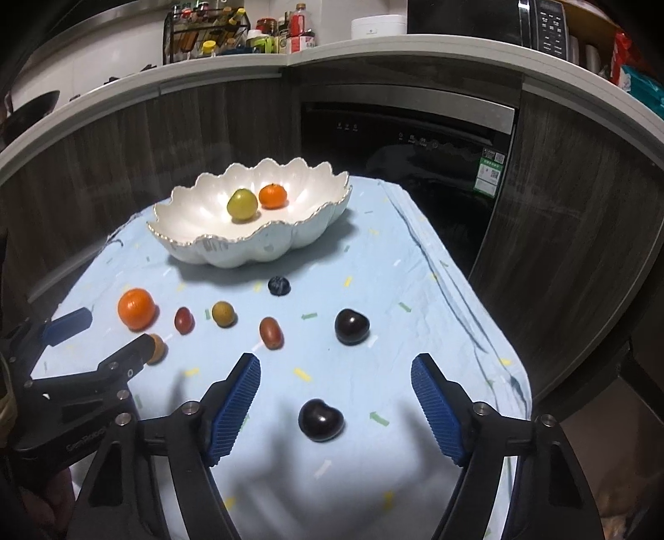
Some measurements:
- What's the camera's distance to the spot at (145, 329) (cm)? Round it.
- 21 cm or so.
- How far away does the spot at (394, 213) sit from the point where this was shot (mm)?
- Roughly 386 mm.
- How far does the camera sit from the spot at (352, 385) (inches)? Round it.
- Approximately 7 in.
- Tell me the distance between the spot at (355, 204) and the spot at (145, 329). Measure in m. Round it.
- Just about 0.36 m.
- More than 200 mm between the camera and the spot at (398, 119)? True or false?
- true
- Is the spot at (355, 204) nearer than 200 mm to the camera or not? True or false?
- false
